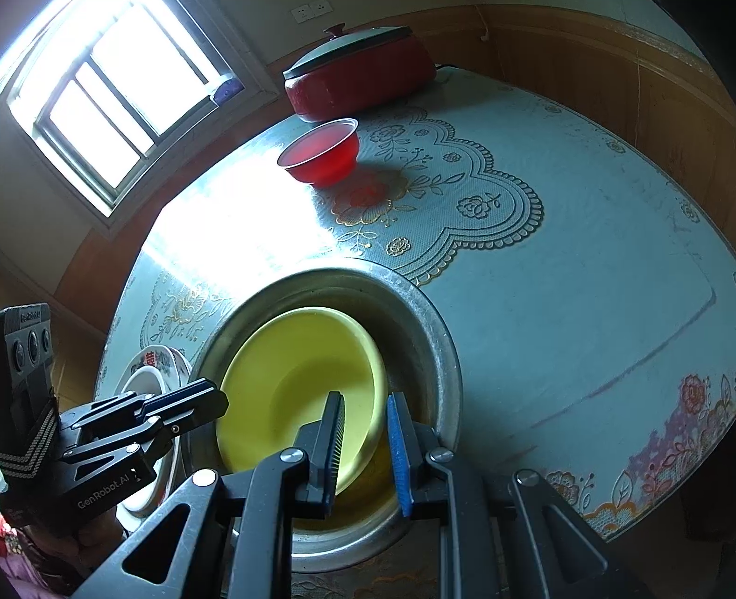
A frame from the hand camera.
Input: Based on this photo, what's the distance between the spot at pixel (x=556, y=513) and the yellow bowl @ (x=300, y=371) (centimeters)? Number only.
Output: 16.5
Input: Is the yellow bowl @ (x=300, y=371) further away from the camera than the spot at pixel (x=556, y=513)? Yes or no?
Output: Yes
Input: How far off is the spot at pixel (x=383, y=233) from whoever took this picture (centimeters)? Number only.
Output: 26.0
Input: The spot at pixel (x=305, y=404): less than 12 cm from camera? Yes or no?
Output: No
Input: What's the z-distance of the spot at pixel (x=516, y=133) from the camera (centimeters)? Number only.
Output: 28.0
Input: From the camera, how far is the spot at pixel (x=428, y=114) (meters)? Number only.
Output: 0.379
